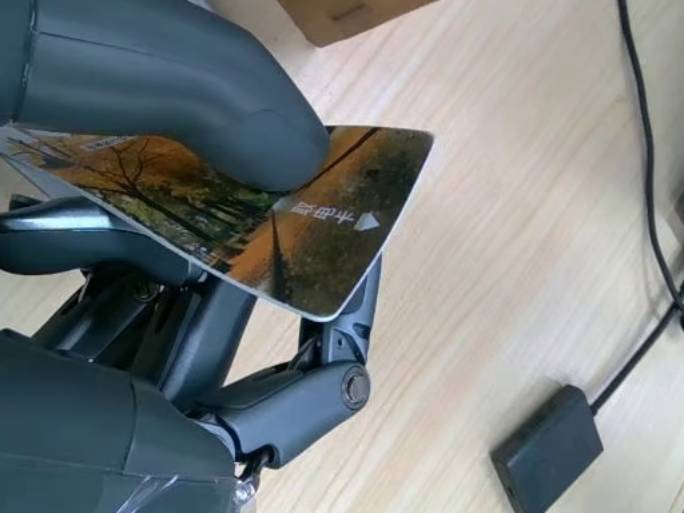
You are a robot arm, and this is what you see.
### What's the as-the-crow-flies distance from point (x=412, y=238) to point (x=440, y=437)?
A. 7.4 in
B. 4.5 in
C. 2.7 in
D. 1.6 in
B.

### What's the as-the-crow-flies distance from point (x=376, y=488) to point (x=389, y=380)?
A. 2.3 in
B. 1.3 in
A.

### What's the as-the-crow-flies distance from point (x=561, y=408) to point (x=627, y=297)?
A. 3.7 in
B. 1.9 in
A.

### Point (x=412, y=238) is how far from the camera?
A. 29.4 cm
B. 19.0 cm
A.

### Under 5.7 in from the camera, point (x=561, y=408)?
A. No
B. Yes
A.

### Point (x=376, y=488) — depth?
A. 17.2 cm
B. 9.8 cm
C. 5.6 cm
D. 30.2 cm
D.

